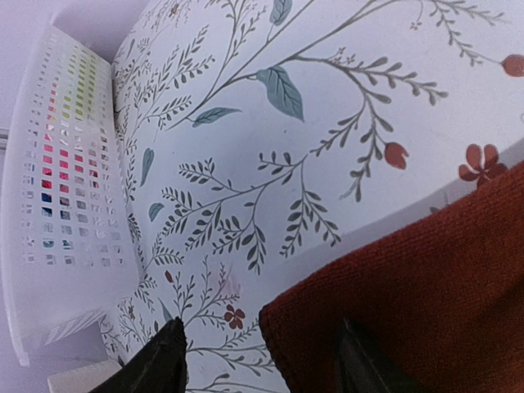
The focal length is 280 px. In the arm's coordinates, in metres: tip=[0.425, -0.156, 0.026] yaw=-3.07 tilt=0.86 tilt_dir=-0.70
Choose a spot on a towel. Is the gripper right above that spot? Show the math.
Towel: pixel (435, 290)
Going straight down, the gripper lands at: (272, 328)
Offset right in the image ≈ 0.058 m
Offset up in the image ≈ 0.019 m
Image right, in the arm's axes = (cos(yaw), sin(yaw)) = (cos(-3.07), sin(-3.07)) = (-0.997, -0.072)
Image up, in the arm's axes = (-sin(yaw), cos(yaw)) = (0.072, -0.997)
Move = offset right × image right + offset up × image up = 0.058 × (-0.997, -0.072) + 0.019 × (0.072, -0.997) = (-0.056, -0.023) m
New position = tip + move = (0.425, -0.156) + (-0.056, -0.023) = (0.369, -0.179) m
Length of the move = √((-0.056)² + (-0.023)²) = 0.061 m
Lined up (within 0.02 m)? 0.061 ≥ 0.02, so no
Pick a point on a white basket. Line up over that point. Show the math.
White basket: pixel (70, 265)
Going straight down, the gripper lands at: (272, 328)
Offset right in the image ≈ -0.119 m
Offset up in the image ≈ 0.013 m
Image right, in the arm's axes = (cos(yaw), sin(yaw)) = (cos(-3.07), sin(-3.07)) = (-0.997, -0.072)
Image up, in the arm's axes = (-sin(yaw), cos(yaw)) = (0.072, -0.997)
Move = offset right × image right + offset up × image up = -0.119 × (-0.997, -0.072) + 0.013 × (0.072, -0.997) = (0.120, -0.004) m
New position = tip + move = (0.425, -0.156) + (0.120, -0.004) = (0.545, -0.160) m
Length of the move = √(0.120² + (-0.004)²) = 0.120 m
Lined up before the move (within 0.02 m)? 0.120 ≥ 0.02, so no
